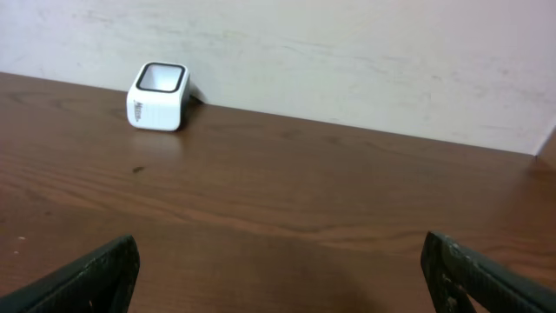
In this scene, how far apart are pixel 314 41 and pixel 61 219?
470mm

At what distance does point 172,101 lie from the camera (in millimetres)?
460

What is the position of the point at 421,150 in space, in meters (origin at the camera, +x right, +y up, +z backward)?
(0.285, 0.009, -0.547)

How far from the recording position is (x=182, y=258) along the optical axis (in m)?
0.28

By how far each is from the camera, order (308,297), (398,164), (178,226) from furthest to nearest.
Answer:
(398,164) > (178,226) > (308,297)

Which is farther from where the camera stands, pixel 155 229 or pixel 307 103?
pixel 307 103

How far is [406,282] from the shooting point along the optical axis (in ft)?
0.94

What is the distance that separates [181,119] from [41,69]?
0.38 metres

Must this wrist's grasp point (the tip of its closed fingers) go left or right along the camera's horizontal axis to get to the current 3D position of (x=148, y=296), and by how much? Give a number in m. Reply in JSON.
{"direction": "left", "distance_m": 0.109}

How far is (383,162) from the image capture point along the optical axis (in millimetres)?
491

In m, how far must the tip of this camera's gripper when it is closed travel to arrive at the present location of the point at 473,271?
0.06

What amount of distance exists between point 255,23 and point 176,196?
35.0 cm

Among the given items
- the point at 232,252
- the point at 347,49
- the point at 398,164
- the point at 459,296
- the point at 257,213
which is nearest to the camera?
the point at 459,296

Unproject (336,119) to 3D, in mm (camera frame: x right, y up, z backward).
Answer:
(129, 75, -595)

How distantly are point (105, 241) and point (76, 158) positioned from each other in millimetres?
172

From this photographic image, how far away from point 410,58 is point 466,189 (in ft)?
0.83

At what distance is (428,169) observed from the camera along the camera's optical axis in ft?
1.61

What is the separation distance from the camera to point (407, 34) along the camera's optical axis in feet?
1.65

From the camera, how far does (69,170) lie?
0.37 metres

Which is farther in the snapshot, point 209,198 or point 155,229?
point 209,198

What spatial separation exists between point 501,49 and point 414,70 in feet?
0.48

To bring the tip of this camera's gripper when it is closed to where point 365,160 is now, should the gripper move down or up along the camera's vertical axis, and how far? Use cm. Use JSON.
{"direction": "up", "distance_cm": 2.6}

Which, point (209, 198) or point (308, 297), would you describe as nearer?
point (308, 297)

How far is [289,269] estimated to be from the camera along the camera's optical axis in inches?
11.08

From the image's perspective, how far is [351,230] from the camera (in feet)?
1.11

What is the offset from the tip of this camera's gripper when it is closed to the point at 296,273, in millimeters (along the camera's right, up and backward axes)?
(21, -82, -184)

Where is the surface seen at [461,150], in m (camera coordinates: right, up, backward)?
(0.379, 0.009, -0.570)
